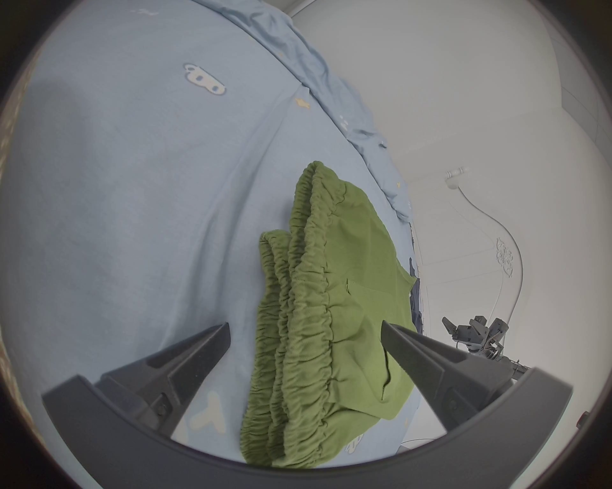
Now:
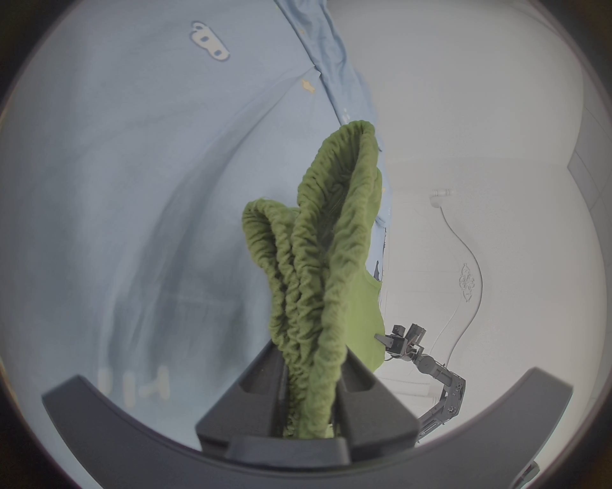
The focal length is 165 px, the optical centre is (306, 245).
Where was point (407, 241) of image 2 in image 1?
[435, 230]
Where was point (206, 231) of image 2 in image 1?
[244, 254]
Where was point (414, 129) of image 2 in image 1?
[411, 117]
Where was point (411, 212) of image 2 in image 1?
[431, 200]
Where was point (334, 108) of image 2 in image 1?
[331, 117]
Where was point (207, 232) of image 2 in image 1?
[245, 254]
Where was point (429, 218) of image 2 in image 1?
[451, 201]
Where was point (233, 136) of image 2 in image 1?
[250, 161]
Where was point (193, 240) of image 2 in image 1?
[233, 265]
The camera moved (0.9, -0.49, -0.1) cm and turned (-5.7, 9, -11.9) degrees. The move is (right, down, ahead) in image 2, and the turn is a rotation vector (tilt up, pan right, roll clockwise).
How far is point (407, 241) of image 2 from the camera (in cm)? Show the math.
Match in image 1: (435, 230)
Lens distortion: too large to triangulate
Depth ≈ 103.2 cm
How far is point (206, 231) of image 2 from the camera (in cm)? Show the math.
Match in image 1: (244, 254)
Lens distortion: too large to triangulate
Depth ≈ 9.3 cm
